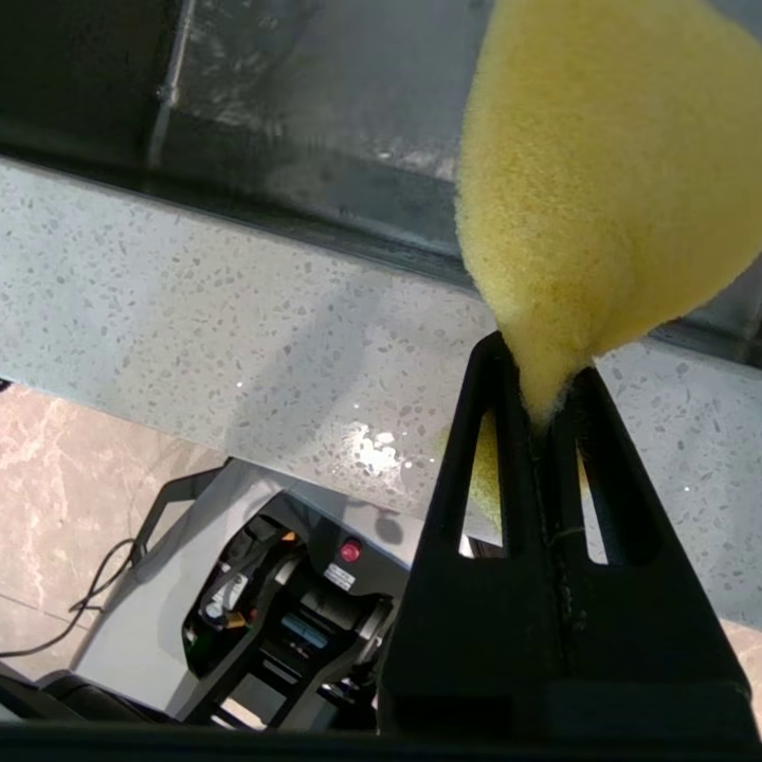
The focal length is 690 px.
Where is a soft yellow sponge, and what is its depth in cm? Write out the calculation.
Pixel: (647, 135)
Edges: (464, 253), (753, 38)
Size in pixels = √((753 - 464)² + (253 - 38)²) = 360 px
Real size ≈ 5.6 cm
Distance from the camera = focal length · real size / size in pixels = 690 · 5.6 / 360 = 10.7 cm
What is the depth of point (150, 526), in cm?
107.0
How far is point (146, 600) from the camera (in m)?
1.057
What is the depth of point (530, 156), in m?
0.102
